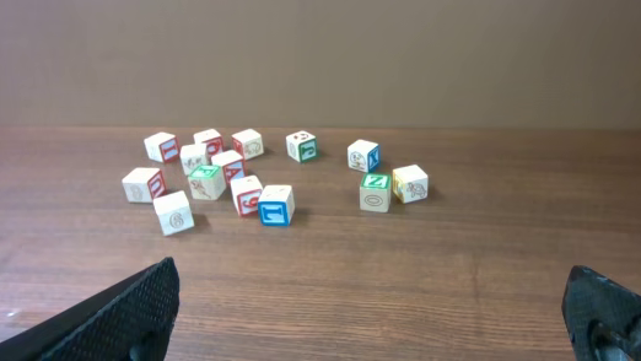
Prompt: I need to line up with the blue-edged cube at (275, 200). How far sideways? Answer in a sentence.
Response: The lateral offset of the blue-edged cube at (275, 200) from the gripper fingertips is 100 mm to the left.

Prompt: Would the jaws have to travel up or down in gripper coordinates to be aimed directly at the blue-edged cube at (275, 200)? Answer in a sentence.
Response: For pointing at the blue-edged cube at (275, 200), the required vertical shift in gripper coordinates is down.

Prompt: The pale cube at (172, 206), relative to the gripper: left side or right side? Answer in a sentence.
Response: To bring the tool in line with the pale cube at (172, 206), nudge it left.

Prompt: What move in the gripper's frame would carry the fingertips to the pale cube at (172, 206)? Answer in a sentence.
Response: The fingertips will meet the pale cube at (172, 206) after a gripper-frame move of 203 mm to the left, 157 mm down and 262 mm forward.

